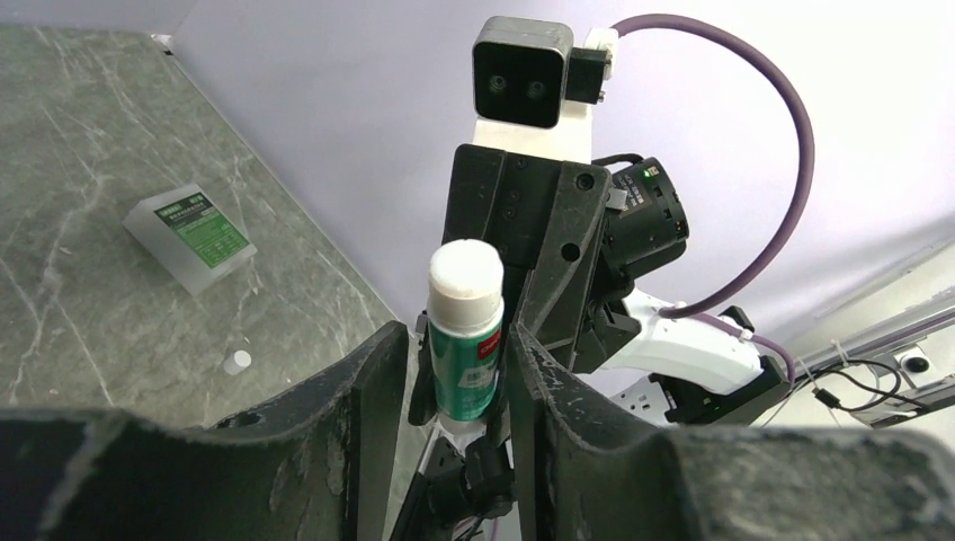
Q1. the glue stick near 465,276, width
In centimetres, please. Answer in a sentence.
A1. To grasp the glue stick near 465,276, the gripper must open about 1.8 centimetres.

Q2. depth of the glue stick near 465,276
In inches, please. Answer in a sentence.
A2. The glue stick near 465,276 sits 4.4 inches from the camera.

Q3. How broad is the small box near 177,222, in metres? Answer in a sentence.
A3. The true width of the small box near 177,222 is 0.106 metres.

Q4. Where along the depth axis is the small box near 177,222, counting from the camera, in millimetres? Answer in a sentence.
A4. Seen from the camera, the small box near 177,222 lies at a depth of 511 millimetres.

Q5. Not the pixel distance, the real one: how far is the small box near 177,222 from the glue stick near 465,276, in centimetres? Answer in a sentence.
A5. The actual distance between the small box near 177,222 and the glue stick near 465,276 is close to 51.1 centimetres.

